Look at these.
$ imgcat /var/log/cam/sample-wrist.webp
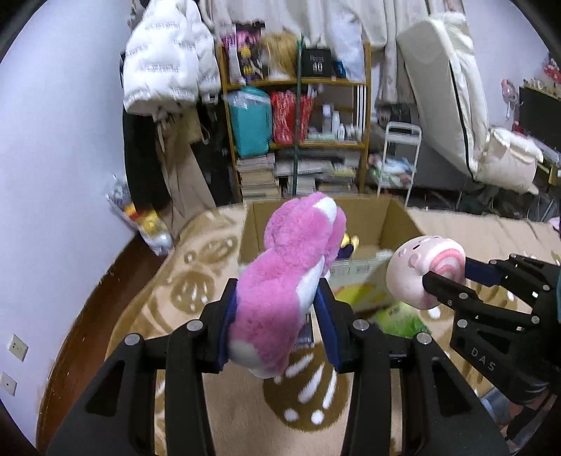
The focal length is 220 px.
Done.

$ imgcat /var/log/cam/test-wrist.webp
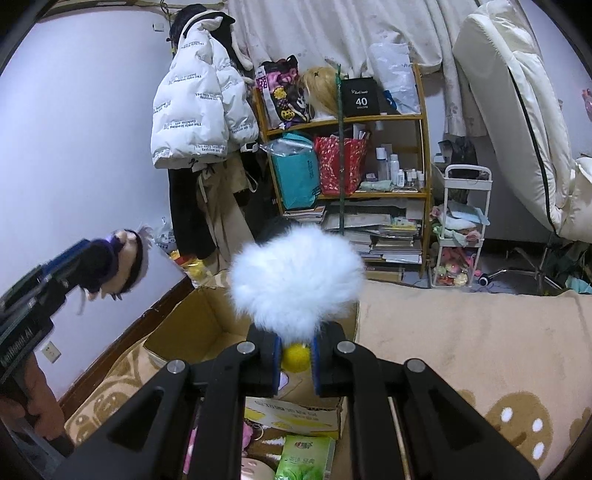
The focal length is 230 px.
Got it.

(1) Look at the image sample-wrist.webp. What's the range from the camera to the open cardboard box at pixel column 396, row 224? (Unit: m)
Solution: 0.324 metres
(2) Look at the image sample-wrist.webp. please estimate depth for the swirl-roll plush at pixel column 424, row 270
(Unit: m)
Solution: 0.145 metres
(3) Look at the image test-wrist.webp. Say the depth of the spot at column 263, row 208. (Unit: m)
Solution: 1.186 metres
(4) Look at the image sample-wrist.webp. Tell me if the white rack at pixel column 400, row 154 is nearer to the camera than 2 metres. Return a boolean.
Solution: True
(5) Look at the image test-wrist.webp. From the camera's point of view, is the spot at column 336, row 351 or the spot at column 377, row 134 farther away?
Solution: The spot at column 377, row 134
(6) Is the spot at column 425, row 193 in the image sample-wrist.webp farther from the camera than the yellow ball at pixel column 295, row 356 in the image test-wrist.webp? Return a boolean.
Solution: True
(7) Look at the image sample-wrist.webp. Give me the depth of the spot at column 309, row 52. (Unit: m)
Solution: 0.737 metres
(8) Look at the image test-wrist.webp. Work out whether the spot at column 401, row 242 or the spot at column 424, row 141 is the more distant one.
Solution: The spot at column 401, row 242
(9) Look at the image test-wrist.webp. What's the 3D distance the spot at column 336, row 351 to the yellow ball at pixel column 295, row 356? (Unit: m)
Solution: 0.024 metres
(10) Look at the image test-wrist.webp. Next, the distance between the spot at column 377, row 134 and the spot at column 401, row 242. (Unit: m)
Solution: 0.553 metres
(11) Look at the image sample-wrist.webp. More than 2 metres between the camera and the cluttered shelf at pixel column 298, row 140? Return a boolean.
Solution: False
